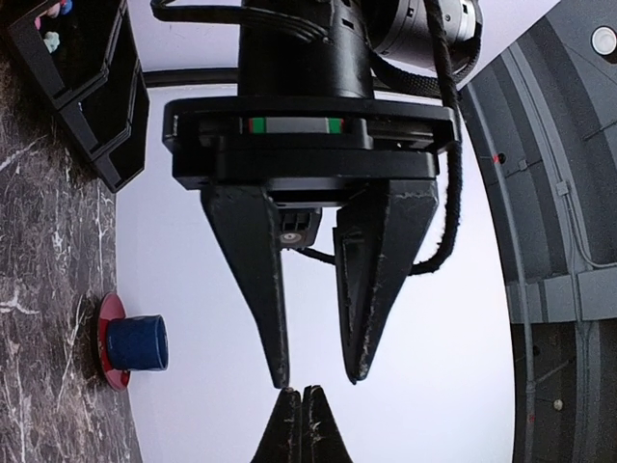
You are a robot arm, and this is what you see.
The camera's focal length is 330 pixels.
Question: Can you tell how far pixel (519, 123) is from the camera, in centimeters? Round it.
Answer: Close to 237 cm.

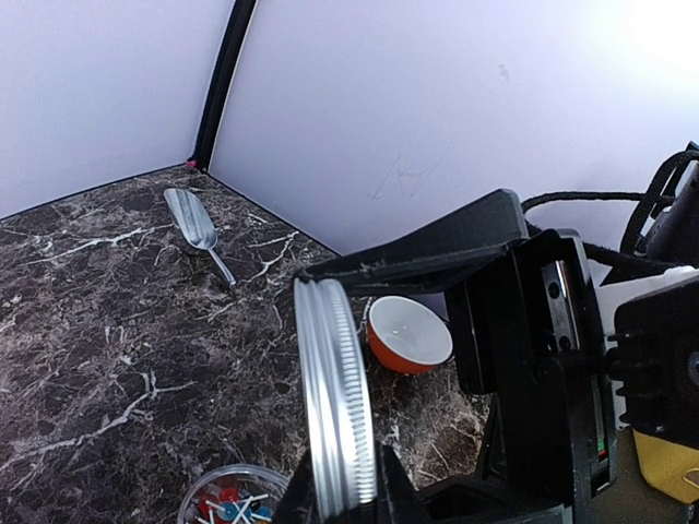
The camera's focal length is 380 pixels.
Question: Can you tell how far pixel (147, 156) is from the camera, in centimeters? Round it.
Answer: Close to 64 cm.

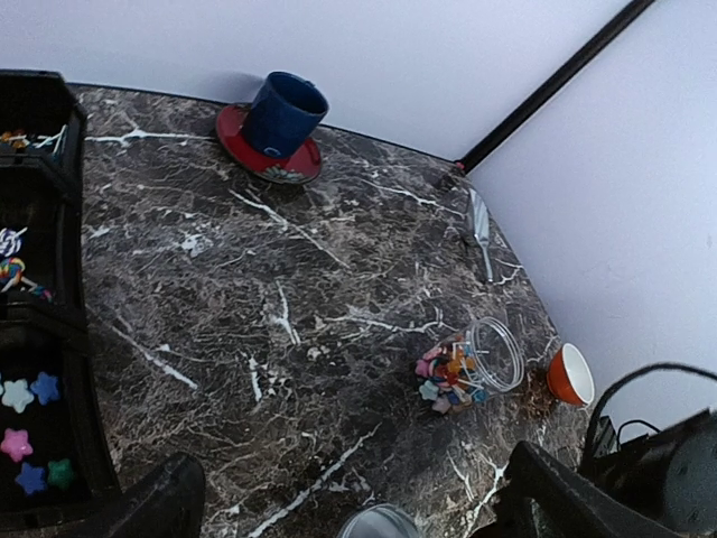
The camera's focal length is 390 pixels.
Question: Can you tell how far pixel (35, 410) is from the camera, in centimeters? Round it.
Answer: Close to 19 cm.

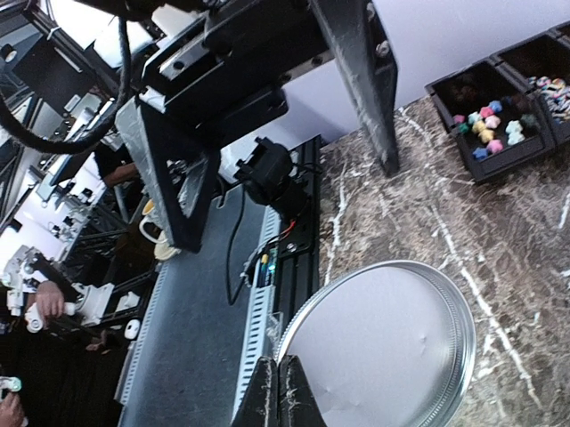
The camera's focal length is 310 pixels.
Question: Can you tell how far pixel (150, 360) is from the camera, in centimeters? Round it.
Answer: Close to 56 cm.

